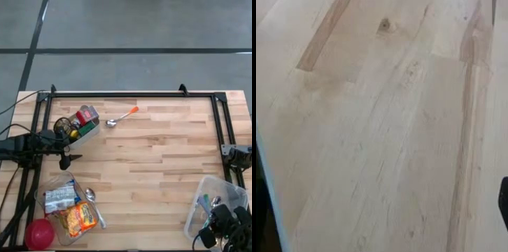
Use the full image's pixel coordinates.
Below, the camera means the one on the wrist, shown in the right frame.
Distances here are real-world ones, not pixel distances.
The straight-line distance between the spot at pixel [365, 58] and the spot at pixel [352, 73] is 19 millimetres.
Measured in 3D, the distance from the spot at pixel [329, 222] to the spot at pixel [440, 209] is 58 millimetres.
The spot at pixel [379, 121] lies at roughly 211 millimetres from the camera.
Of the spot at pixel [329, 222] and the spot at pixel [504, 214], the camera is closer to the spot at pixel [504, 214].
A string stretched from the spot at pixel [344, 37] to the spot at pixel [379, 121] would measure 81 millimetres.
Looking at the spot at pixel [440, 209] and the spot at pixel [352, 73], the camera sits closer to the spot at pixel [440, 209].
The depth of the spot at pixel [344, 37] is 254 millimetres.
